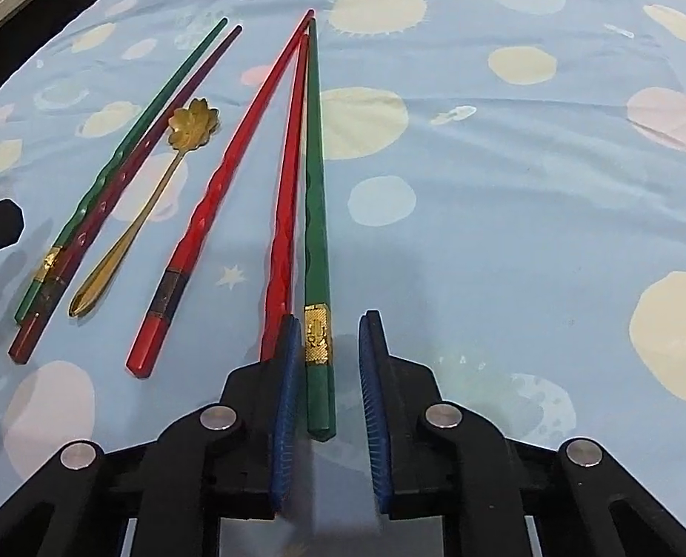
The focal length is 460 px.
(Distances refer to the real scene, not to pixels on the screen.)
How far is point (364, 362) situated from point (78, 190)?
0.579 ft

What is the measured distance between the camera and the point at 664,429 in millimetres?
102

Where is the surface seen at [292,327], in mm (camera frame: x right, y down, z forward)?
(-13, 13, 121)

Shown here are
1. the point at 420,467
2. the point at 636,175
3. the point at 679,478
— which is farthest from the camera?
the point at 636,175

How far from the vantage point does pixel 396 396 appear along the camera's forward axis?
89 mm

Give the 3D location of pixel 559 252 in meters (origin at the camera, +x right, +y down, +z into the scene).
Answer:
(0.071, -0.007, 0.139)

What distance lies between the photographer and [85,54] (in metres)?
0.302

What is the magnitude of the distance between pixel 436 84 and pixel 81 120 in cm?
21.1

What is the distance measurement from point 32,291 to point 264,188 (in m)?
0.112

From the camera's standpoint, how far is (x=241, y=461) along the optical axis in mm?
74

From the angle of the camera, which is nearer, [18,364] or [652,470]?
[652,470]

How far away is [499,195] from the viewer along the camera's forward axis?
156 mm

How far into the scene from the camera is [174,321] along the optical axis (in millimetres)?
150

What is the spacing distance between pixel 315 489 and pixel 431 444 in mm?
51

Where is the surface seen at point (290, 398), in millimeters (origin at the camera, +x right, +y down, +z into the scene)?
(-11, 26, 96)

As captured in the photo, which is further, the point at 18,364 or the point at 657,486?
the point at 18,364

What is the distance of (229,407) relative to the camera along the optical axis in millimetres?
88

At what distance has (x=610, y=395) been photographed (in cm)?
11.2

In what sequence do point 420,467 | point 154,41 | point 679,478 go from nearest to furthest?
1. point 420,467
2. point 679,478
3. point 154,41

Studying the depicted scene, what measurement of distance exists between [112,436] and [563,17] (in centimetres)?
29.8

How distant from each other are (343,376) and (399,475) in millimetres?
60

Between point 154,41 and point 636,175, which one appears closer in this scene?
point 636,175

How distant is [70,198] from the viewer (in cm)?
19.9
